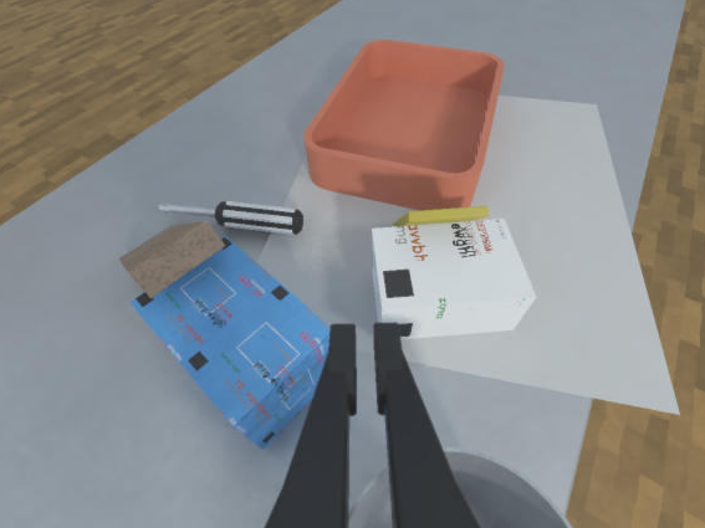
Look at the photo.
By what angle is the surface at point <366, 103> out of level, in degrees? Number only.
0

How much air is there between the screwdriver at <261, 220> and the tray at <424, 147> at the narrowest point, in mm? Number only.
48

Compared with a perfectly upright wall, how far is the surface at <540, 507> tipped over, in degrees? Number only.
1

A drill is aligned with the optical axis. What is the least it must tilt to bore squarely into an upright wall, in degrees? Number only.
54

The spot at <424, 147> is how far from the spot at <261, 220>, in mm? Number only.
202

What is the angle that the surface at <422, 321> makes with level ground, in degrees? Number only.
90

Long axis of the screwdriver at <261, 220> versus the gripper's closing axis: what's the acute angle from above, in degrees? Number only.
11

